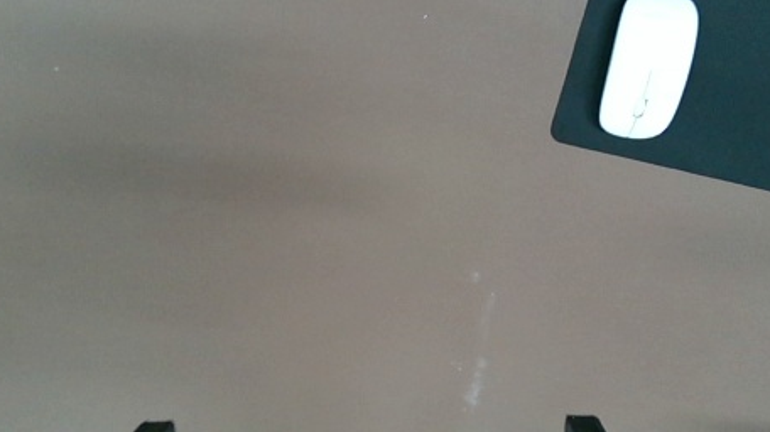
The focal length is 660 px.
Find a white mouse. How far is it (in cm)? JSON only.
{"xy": [659, 19], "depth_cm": 47.0}
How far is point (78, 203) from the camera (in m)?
0.550
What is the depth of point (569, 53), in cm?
49.9
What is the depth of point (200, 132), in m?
0.527
